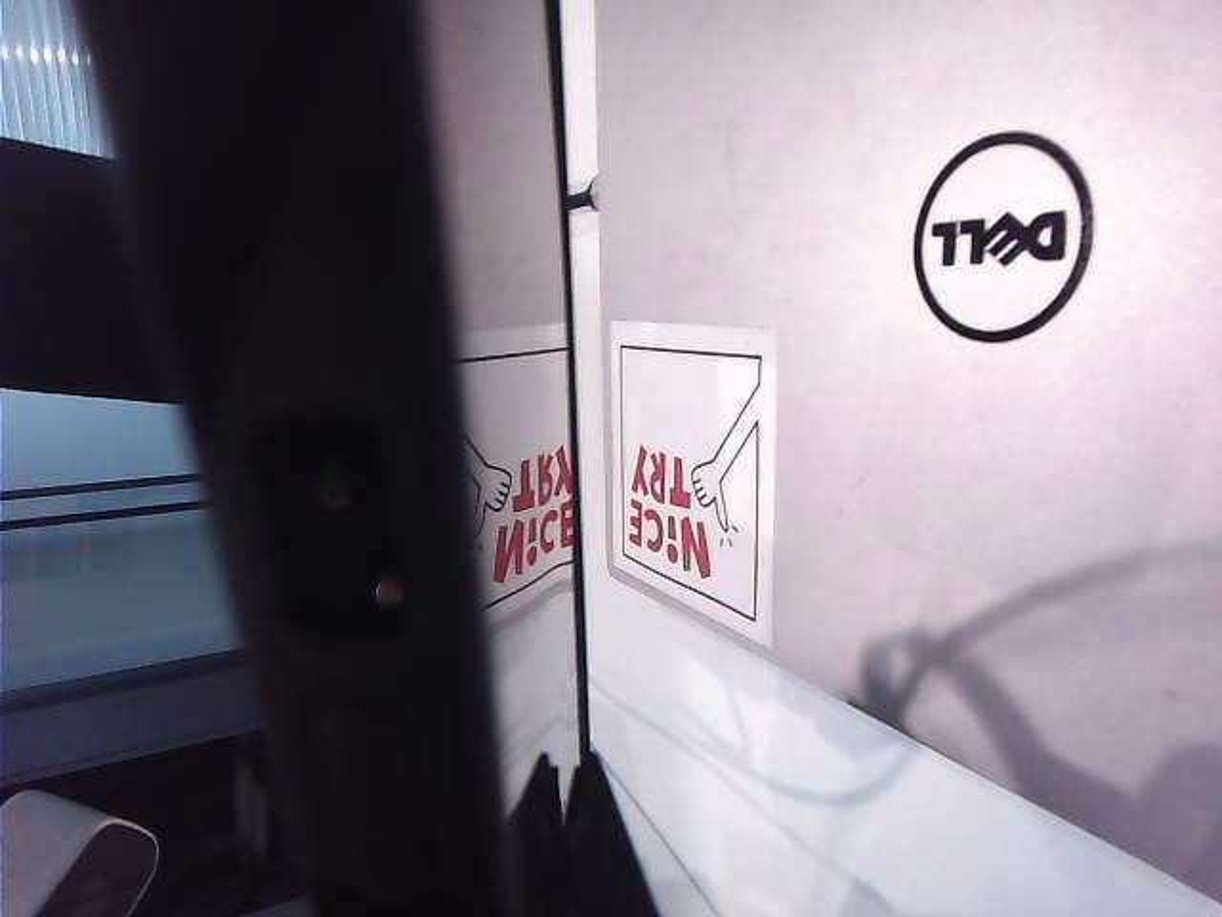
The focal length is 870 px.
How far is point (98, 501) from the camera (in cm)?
314.3
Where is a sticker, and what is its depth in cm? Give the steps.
Position in the image: (694, 444)
Opposite edges: (693, 327), (693, 608)
Apparent size = 608 − 327 = 281 px
Physical size ≈ 8.9 cm
Depth = focal length × physical size / apparent size = 870 × 8.9 / 281 = 27.6 cm
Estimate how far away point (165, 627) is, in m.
2.999
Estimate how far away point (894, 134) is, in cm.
19.1
